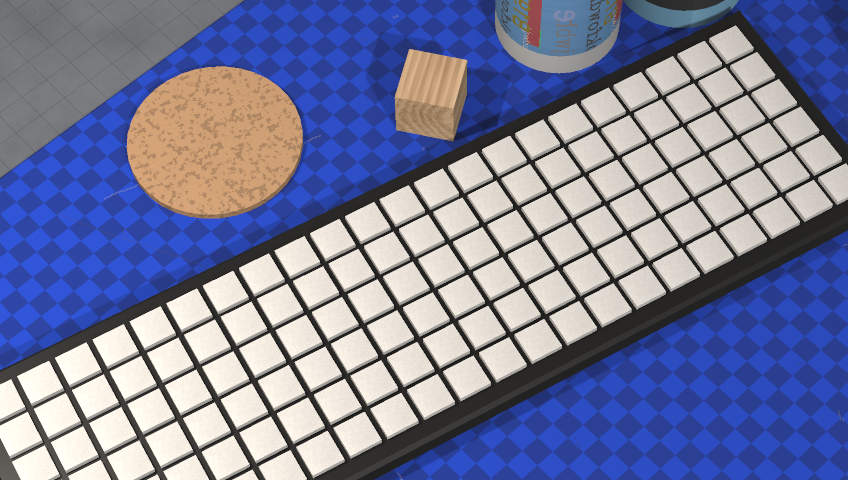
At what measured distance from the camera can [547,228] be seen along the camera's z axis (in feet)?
3.055

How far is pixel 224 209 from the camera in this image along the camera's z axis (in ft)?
3.128

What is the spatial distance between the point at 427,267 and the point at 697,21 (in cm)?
20.5

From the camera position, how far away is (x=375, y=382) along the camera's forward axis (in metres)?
0.891

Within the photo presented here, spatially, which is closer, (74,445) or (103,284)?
(74,445)

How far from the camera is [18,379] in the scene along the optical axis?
2.945 ft

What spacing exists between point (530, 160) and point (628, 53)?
0.091 m

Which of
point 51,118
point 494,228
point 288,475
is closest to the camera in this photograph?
point 288,475

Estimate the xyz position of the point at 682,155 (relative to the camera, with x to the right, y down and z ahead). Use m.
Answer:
(0.126, -0.041, 0.950)

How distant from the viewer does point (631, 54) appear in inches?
39.40

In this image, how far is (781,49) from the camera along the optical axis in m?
1.001

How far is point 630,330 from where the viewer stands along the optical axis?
35.69 inches

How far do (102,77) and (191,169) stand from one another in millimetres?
866

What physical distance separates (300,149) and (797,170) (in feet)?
0.800

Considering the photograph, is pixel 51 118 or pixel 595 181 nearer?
pixel 595 181

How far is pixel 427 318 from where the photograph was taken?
35.72 inches

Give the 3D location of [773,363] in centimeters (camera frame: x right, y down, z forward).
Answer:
(16.3, 5.8, 91.2)
